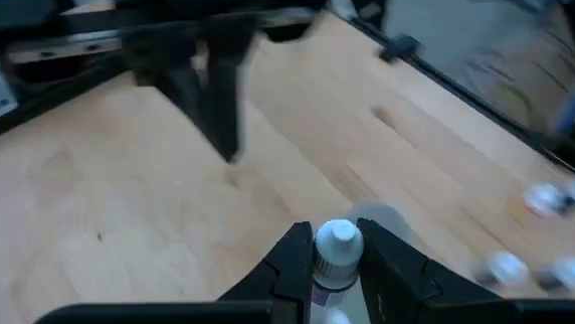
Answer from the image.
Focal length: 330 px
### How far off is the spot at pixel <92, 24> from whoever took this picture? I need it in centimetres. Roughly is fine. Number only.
17

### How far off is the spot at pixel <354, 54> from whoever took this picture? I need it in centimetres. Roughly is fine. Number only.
43

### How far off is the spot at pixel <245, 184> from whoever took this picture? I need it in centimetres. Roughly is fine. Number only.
33

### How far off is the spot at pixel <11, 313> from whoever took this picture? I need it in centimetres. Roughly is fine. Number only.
28

